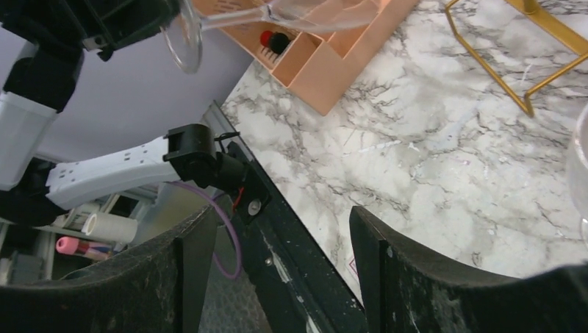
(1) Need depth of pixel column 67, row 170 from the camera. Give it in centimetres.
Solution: ~49.7 centimetres.
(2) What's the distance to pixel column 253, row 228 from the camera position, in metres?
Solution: ~0.526 metres.
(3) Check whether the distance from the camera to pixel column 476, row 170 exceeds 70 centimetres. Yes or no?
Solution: No.
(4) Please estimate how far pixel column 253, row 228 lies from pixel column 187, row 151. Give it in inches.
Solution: ~6.4 inches.
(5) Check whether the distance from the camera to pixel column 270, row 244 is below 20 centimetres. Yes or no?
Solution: No.
